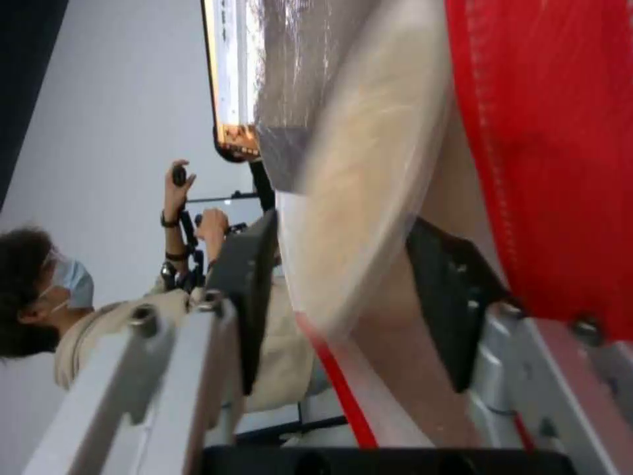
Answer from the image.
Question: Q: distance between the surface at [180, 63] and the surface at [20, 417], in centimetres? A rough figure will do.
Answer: Approximately 265 centimetres.

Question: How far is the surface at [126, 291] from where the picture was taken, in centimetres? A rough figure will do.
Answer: Estimated at 276 centimetres.

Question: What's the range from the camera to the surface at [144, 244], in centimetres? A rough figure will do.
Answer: 288 centimetres, roughly.

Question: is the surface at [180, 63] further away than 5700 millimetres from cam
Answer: No.

